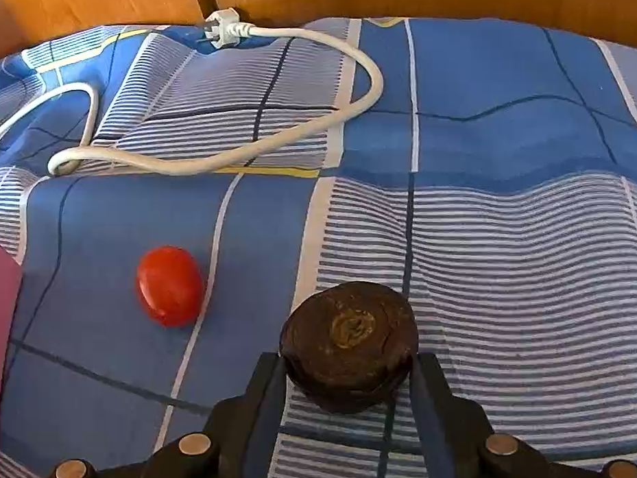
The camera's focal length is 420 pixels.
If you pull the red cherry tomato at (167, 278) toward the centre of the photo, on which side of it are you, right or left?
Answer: right
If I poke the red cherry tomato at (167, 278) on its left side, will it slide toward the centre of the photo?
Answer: yes
